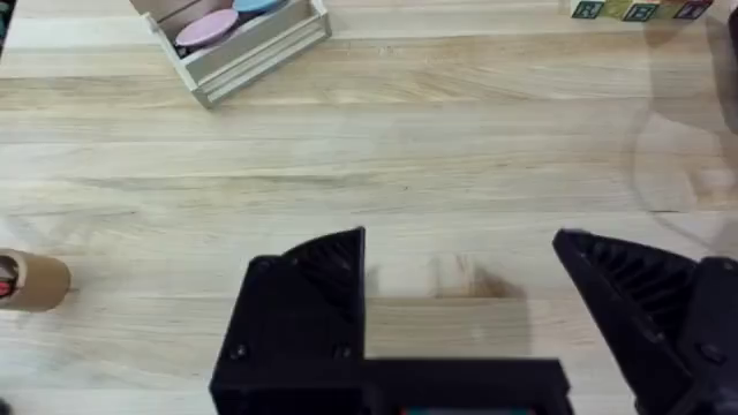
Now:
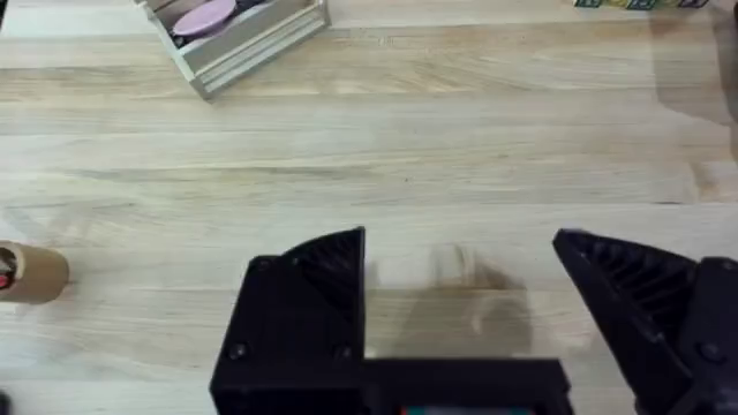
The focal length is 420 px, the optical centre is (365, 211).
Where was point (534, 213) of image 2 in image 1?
[533, 222]
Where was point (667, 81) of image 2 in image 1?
[664, 91]
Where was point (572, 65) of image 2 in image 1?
[570, 75]
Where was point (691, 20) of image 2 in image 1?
[686, 31]
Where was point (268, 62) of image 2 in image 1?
[269, 72]
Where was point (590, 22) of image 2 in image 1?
[587, 33]
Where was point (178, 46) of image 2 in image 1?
[180, 56]
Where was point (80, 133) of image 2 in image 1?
[82, 141]
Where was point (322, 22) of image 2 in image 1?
[323, 33]
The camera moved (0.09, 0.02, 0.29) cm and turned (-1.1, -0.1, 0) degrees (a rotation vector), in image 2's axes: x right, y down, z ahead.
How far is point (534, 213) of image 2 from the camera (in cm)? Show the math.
Same point in image 1: (533, 222)
Lens distortion: small
With the camera's turn undone = (533, 222) rotated by (1.1, 0.1, 0) degrees = (534, 214)
Shift in y = 214 - 213 = 1 px, too small to triangulate
Depth by eye ≈ 44.9 cm
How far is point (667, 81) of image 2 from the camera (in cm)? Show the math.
Same point in image 1: (664, 91)
Lens distortion: small
With the camera's turn undone = (664, 91) rotated by (1.1, 0.1, 0) degrees = (667, 82)
Shift in y = 82 - 81 = 1 px, too small to triangulate
Depth by eye ≈ 48.4 cm
